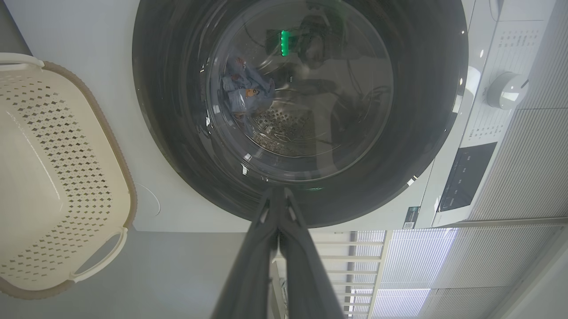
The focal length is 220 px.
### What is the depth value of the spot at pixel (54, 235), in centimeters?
Roughly 34.0 centimeters from the viewpoint.

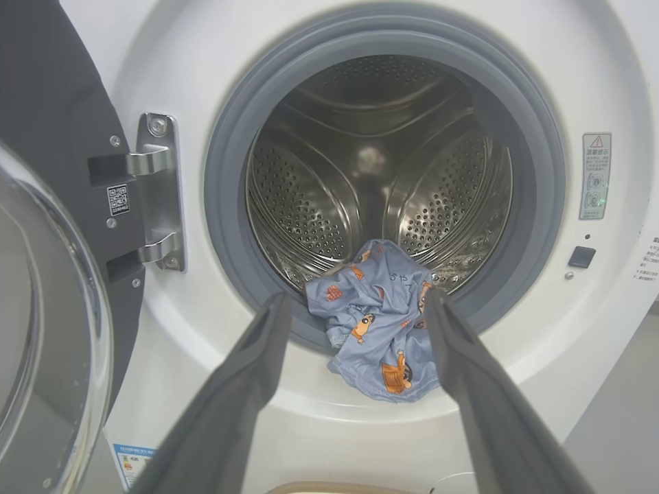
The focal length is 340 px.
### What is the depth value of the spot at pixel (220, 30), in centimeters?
Roughly 23.5 centimeters from the viewpoint.

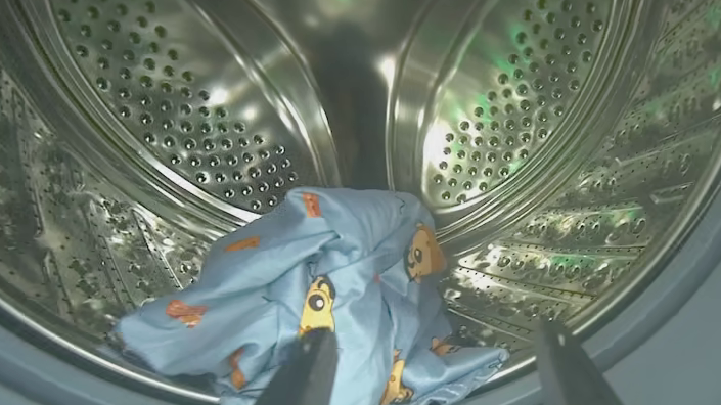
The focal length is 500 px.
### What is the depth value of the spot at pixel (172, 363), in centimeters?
Roughly 23.6 centimeters from the viewpoint.

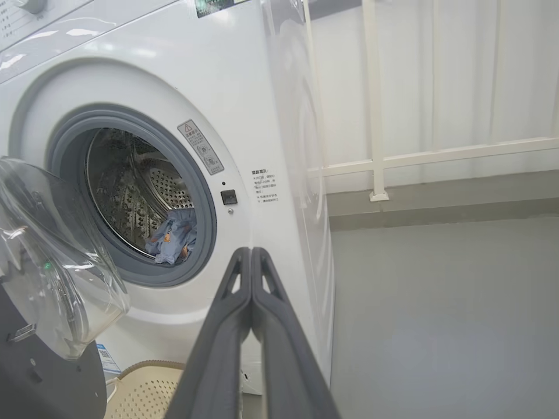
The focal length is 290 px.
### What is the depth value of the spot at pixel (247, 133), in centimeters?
Roughly 34.7 centimeters from the viewpoint.

